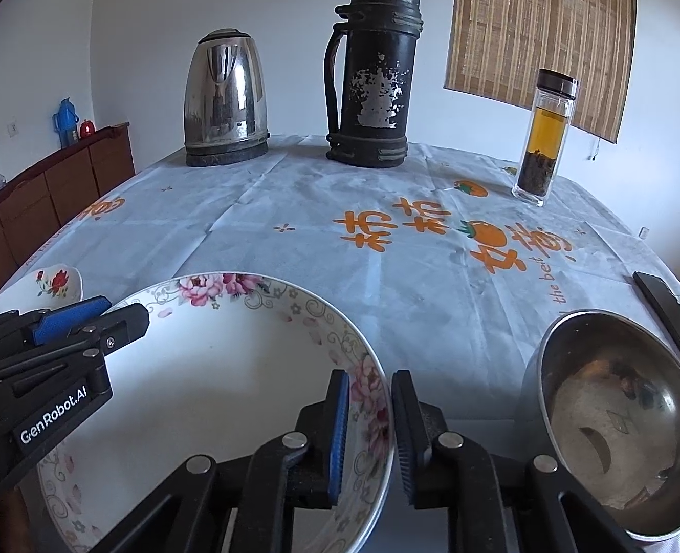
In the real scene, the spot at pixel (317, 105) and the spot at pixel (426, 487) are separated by 71.8 inches, point to point.
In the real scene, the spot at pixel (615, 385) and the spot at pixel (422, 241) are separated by 8.3 inches, point to point.
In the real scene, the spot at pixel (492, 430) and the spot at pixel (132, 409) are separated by 7.7 inches, point to point.
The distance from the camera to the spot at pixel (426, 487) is 2.4 inches.
